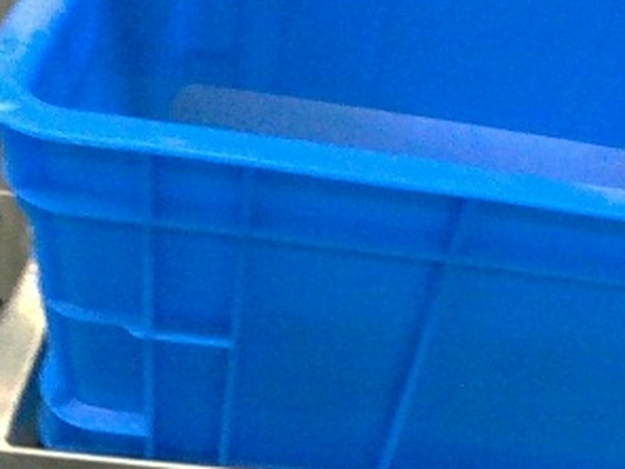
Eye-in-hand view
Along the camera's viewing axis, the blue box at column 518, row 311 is eleven inches out.
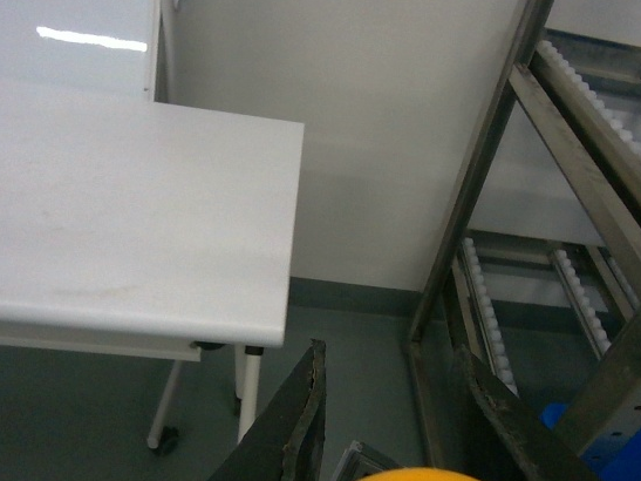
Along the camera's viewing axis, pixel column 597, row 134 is twenty-seven inches out.
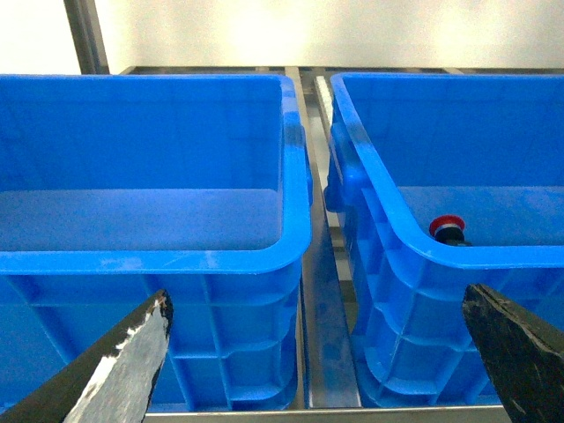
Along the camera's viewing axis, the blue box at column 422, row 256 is seven inches out.
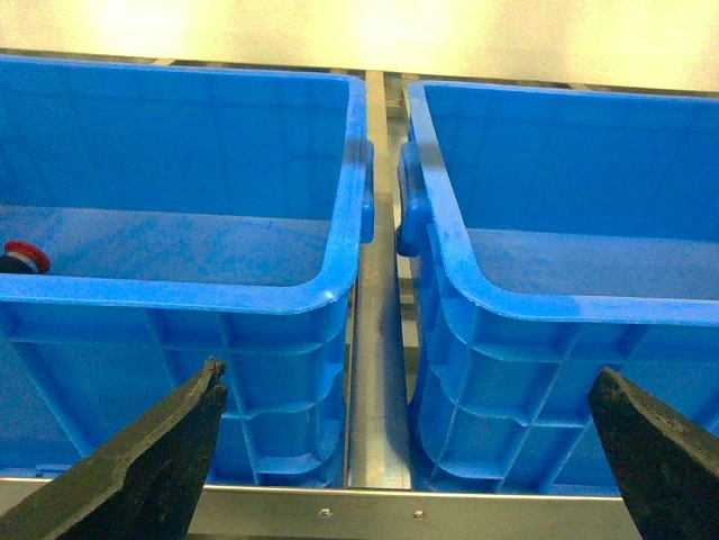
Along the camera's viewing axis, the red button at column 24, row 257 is fifteen inches out.
